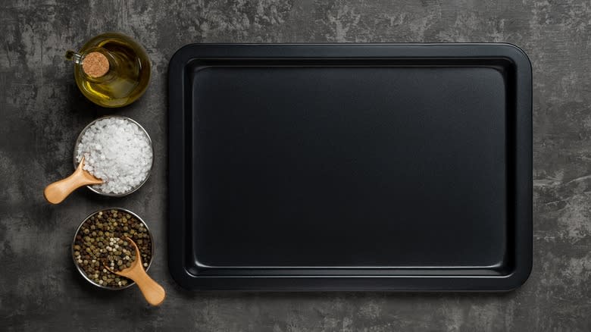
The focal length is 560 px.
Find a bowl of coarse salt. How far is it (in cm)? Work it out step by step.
Location: (107, 160)
Endpoints: (45, 198), (147, 133)
Size in pixels = sqrt((147 - 45)^2 + (198 - 133)^2) = 121 px
Physical size ≈ 12.3 cm
Distance from the camera = focal length * physical size / size in pixels = 560 * 12.3 / 121 = 56.9 cm
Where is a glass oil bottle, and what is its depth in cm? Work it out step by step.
Location: (111, 70)
Endpoints: (66, 55), (149, 81)
Size in pixels = sqrt((149 - 66)^2 + (81 - 55)^2) = 87 px
Physical size ≈ 8.9 cm
Distance from the camera = focal length * physical size / size in pixels = 560 * 8.9 / 87 = 57.3 cm
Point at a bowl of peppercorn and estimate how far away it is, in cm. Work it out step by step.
Location: (111, 246)
Endpoints: (83, 277), (139, 216)
Size in pixels = sqrt((139 - 83)^2 + (277 - 216)^2) = 83 px
Physical size ≈ 8.6 cm
Distance from the camera = focal length * physical size / size in pixels = 560 * 8.6 / 83 = 58.0 cm
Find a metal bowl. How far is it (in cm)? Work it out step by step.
Location: (82, 270)
Endpoints: (83, 277), (140, 217)
Size in pixels = sqrt((140 - 83)^2 + (277 - 217)^2) = 83 px
Physical size ≈ 8.6 cm
Distance from the camera = focal length * physical size / size in pixels = 560 * 8.6 / 83 = 58.0 cm
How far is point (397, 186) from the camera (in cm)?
60.3
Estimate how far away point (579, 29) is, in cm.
59.8
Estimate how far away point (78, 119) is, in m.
0.60
